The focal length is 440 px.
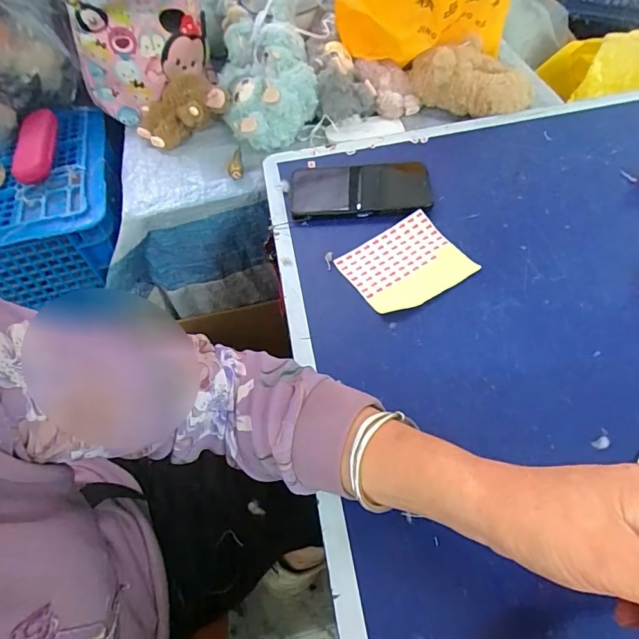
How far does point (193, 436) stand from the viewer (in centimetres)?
33.1

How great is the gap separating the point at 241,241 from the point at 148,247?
0.429ft

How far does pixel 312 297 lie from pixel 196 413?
18.8cm

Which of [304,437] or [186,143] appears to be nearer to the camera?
[304,437]

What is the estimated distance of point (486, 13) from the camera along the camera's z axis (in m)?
0.618

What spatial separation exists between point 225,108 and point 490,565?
0.627 meters

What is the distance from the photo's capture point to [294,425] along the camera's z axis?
1.035 ft

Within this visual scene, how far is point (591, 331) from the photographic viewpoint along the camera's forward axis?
1.363ft

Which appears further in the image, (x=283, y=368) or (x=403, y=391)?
(x=403, y=391)

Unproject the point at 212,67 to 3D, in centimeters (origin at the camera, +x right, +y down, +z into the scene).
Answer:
(-17.7, -41.7, 72.6)

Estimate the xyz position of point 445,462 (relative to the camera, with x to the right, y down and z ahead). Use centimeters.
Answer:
(7.5, 8.5, 26.1)

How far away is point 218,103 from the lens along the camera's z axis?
62.6 cm

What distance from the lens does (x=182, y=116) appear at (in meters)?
0.601

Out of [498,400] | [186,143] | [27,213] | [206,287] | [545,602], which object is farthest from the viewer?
[206,287]

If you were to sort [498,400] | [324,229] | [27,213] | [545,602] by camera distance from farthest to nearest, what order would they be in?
[27,213], [324,229], [498,400], [545,602]

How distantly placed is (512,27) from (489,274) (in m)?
1.088

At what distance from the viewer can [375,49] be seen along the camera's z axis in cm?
64.4

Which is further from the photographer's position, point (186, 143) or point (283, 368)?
point (186, 143)

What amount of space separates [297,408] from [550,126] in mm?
515

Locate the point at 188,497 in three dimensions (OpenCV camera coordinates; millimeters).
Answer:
(-142, 193, 474)

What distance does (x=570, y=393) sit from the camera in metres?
0.382

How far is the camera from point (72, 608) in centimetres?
25.8

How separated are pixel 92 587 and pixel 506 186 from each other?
54.8 centimetres
